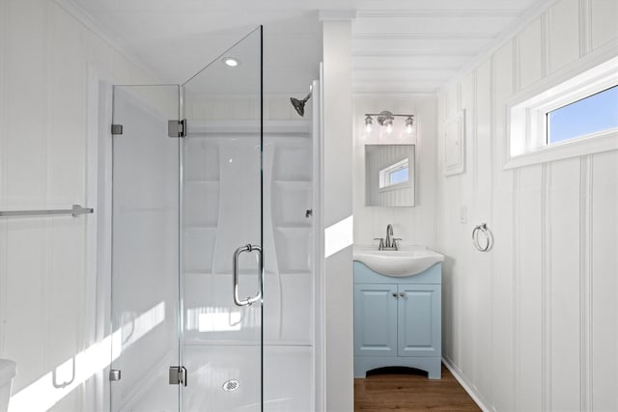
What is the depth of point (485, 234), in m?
2.180
